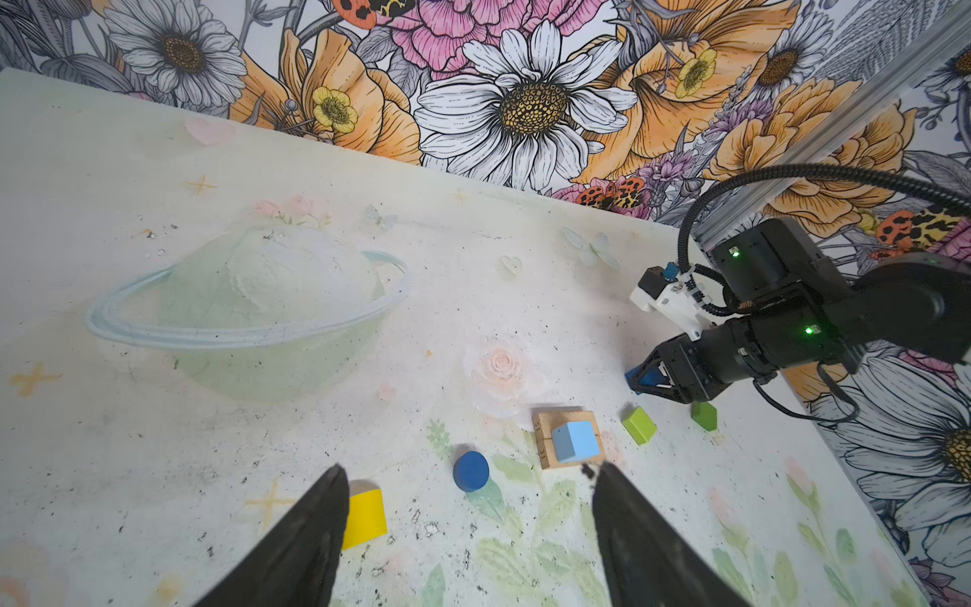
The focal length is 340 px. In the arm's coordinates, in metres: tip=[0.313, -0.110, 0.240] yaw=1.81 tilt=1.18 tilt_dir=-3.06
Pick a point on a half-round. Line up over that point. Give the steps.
Half-round: pixel (363, 517)
Spot straight below the gripper: (362, 556)
Gap right in the picture ≈ -0.006 m
Gap up in the picture ≈ 0.022 m
Picture right, in the arm's axes = (cos(yaw), sin(yaw)) = (cos(1.81), sin(1.81)) = (-0.237, 0.972)
Picture up, in the arm's axes = (-sin(yaw), cos(yaw)) = (-0.972, -0.237)
Move = gap right * picture right + gap up * picture up = -0.006 * (-0.237, 0.972) + 0.022 * (-0.972, -0.237) = (-0.020, -0.011) m
Goal = tip + move = (0.313, -0.110) + (-0.020, -0.011) = (0.293, -0.121) m
Distance to move = sqrt((-0.020)^2 + (-0.011)^2) = 0.023 m
Lined up before the move (within 0.02 m)? 0.023 >= 0.02, so no
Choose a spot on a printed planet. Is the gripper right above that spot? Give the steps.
Printed planet: pixel (252, 310)
Spot straight below the gripper: (362, 556)
Gap right in the picture ≈ -0.137 m
Gap up in the picture ≈ 0.177 m
Picture right, in the arm's axes = (cos(yaw), sin(yaw)) = (cos(1.81), sin(1.81)) = (-0.237, 0.972)
Picture up, in the arm's axes = (-sin(yaw), cos(yaw)) = (-0.972, -0.237)
Move = gap right * picture right + gap up * picture up = -0.137 * (-0.237, 0.972) + 0.177 * (-0.972, -0.237) = (-0.140, -0.175) m
Goal = tip + move = (0.313, -0.110) + (-0.140, -0.175) = (0.173, -0.285) m
Distance to move = sqrt((-0.140)^2 + (-0.175)^2) = 0.224 m
Lined up (within 0.02 m)? 0.224 >= 0.02, so no
